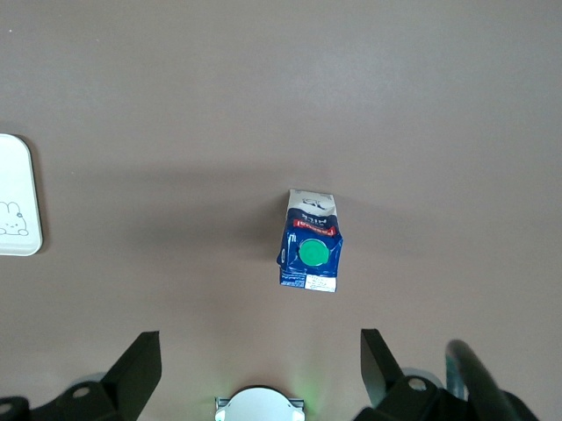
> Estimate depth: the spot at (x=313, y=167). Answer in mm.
It's about 579 mm away.
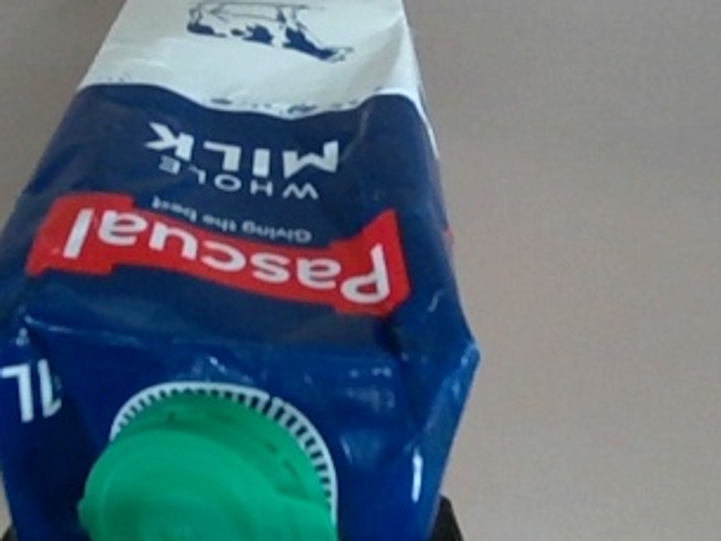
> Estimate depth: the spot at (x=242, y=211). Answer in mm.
It's about 146 mm away.
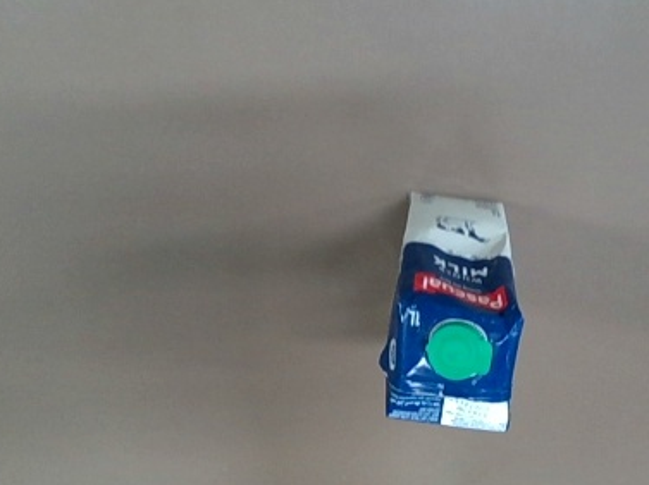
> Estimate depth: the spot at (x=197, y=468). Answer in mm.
It's about 650 mm away.
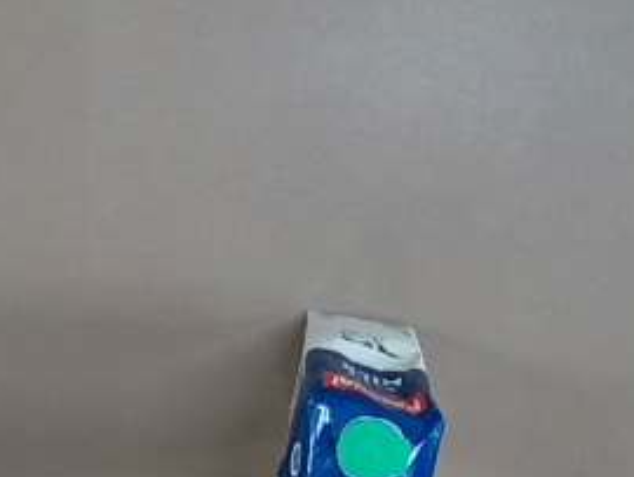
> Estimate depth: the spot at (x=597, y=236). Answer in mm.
It's about 634 mm away.
